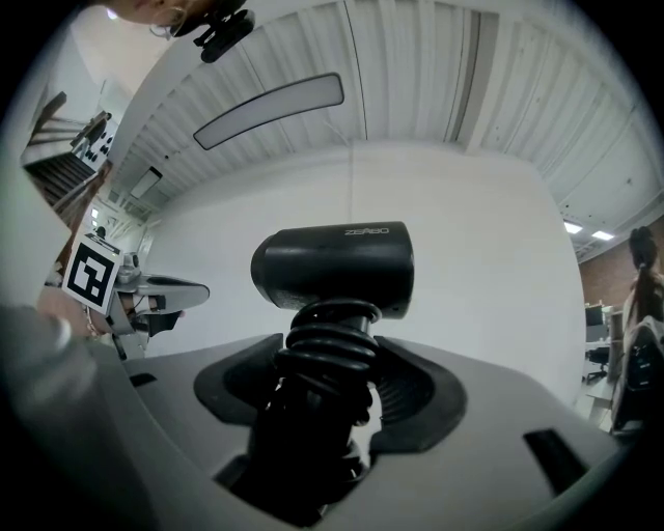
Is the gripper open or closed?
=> It appears to be closed around an object.
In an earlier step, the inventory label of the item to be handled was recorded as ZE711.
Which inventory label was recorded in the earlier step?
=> ZE711
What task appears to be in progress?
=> Handling a black cylindrical device
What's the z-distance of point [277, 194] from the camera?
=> 125.3cm.
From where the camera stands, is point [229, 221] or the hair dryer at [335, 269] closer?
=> The hair dryer at [335, 269].
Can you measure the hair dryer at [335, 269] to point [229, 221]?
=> 159.5cm.
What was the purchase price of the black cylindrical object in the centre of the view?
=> The photo does not show what the object cost, so its price cannot be determined.
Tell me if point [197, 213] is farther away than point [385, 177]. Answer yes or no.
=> Yes.
